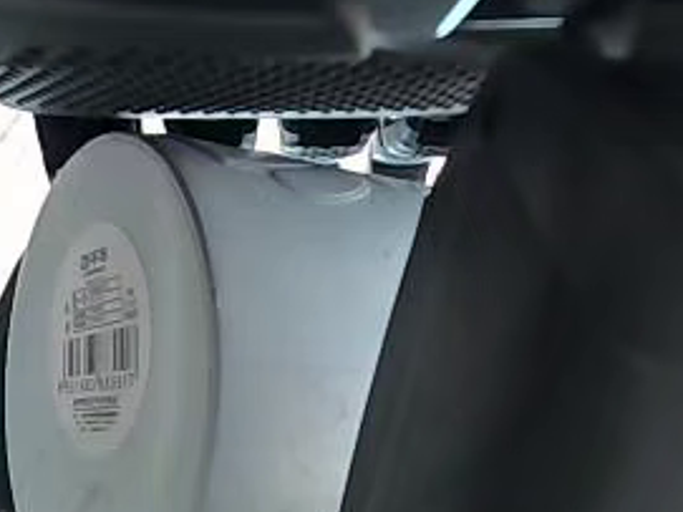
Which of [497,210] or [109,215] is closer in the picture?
[497,210]

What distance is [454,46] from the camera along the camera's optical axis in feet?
0.212

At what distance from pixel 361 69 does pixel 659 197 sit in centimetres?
3.0

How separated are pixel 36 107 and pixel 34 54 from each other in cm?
1.6

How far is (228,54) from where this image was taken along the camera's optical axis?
0.061 meters

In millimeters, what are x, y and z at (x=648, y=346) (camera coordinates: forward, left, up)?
(48, -19, -6)

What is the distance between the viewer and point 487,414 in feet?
0.177

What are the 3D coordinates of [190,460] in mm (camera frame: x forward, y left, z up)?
(72, 15, -20)

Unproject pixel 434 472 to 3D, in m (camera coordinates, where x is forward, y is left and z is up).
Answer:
(0.056, -0.007, -0.016)

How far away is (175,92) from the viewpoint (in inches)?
2.81

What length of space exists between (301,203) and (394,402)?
0.101ft

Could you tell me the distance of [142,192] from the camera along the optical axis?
0.082 meters

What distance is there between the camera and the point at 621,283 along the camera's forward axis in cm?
4.9

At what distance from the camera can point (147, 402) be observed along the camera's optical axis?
76 mm

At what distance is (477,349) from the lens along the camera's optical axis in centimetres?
5.5

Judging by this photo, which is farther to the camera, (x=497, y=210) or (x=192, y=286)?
(x=192, y=286)

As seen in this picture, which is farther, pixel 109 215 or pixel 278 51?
pixel 109 215

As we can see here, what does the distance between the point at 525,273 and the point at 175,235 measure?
3.9 cm

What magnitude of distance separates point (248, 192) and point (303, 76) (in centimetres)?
1.7

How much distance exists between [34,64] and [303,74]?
23 mm

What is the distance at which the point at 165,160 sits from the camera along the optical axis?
0.082 m
